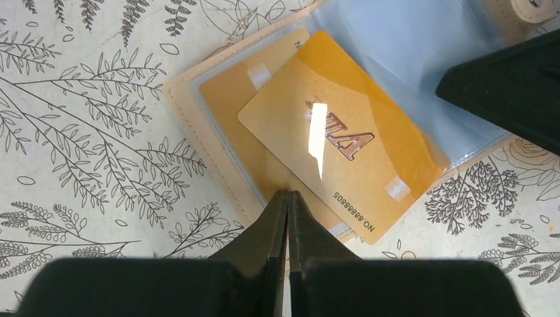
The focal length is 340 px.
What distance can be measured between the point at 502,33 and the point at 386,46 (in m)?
0.059

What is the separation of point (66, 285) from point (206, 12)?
148 millimetres

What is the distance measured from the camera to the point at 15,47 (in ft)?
0.512

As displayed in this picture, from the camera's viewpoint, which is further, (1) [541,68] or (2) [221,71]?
(2) [221,71]

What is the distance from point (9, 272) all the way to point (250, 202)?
116 millimetres

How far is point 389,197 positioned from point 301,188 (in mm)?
41

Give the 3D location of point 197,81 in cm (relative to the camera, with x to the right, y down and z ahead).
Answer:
(-3.7, -3.4, 15.1)

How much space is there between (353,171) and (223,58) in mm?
79

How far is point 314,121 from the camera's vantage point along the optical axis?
0.151 metres

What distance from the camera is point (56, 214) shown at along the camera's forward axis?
6.24 inches

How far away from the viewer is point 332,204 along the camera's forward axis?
0.155 meters

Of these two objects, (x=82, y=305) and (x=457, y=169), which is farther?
(x=457, y=169)

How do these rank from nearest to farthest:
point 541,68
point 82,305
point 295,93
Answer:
1. point 82,305
2. point 541,68
3. point 295,93

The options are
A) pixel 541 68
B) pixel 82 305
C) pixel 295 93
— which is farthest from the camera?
pixel 295 93

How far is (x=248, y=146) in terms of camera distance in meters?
0.153

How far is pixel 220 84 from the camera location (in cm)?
15.1

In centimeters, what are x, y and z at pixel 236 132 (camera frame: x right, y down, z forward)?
(-2.0, -1.2, 15.3)

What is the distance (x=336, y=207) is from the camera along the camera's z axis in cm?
15.5

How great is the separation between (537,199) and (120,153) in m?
0.202

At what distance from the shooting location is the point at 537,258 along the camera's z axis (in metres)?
0.159

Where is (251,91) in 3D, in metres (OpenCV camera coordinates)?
(-0.013, -0.030, 0.151)

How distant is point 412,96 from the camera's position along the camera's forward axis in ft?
0.508

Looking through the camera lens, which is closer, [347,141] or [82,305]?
[82,305]
